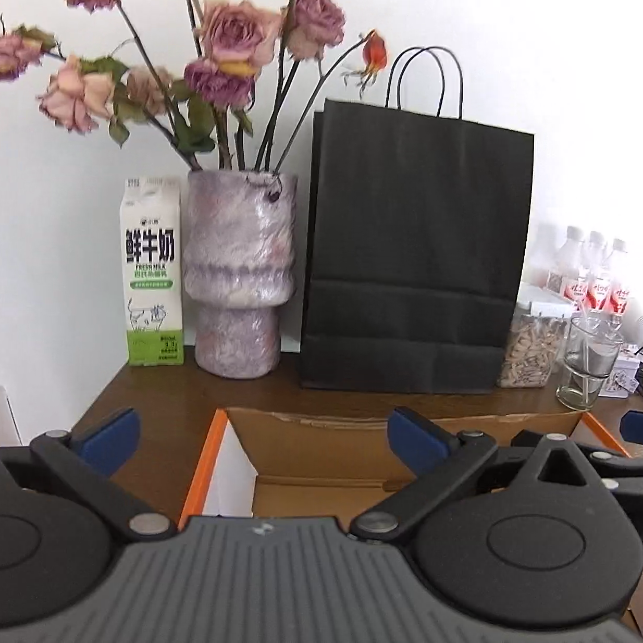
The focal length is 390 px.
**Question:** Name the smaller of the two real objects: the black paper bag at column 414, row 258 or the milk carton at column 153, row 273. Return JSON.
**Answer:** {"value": "milk carton"}

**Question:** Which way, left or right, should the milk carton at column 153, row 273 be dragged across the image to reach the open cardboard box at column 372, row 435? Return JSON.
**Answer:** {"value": "right"}

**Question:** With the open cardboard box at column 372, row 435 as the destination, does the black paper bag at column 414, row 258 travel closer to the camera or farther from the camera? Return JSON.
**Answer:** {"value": "closer"}

